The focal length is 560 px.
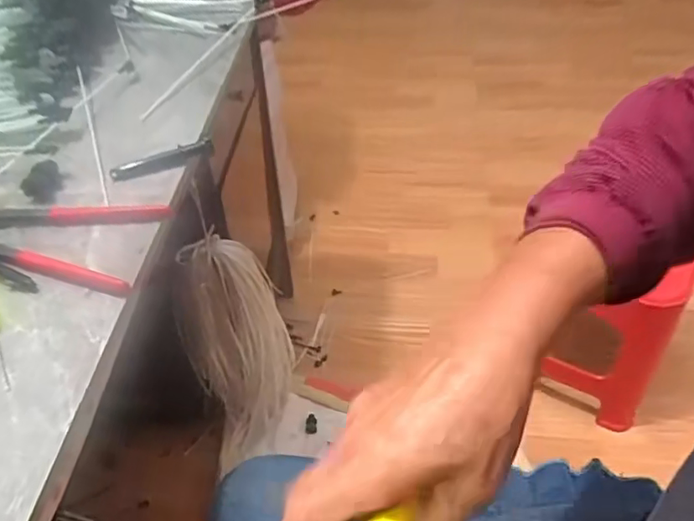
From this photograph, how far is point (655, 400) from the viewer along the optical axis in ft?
3.83

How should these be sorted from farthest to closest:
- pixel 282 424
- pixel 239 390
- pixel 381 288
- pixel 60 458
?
pixel 381 288
pixel 282 424
pixel 239 390
pixel 60 458

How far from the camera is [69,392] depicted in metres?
0.35

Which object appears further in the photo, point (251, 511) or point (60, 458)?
point (251, 511)

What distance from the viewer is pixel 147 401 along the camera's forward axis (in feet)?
4.06

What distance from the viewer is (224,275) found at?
875 millimetres

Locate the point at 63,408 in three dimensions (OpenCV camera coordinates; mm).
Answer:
(-181, 94, 345)

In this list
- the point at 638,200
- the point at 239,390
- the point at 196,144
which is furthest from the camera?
the point at 239,390

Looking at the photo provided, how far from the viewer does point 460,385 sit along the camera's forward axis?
252 mm

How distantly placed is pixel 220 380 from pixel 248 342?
12.5 centimetres

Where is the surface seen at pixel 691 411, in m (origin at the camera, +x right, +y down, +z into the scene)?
(0.691, 0.306, 1.152)

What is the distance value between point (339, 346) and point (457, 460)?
3.681 feet

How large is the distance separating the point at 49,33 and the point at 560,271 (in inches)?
24.78

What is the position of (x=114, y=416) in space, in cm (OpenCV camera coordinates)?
(-51.4, 34.4, 119.8)

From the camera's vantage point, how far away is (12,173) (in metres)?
0.52

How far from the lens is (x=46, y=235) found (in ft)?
1.52

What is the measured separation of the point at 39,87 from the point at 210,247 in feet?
1.01

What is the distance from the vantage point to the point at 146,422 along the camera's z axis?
4.009ft

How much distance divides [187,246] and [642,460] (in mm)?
969

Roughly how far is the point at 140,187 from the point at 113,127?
0.402ft

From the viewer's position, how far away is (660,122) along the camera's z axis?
30.8 centimetres

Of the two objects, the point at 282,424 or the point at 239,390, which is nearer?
the point at 239,390

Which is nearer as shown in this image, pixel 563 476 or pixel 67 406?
pixel 67 406
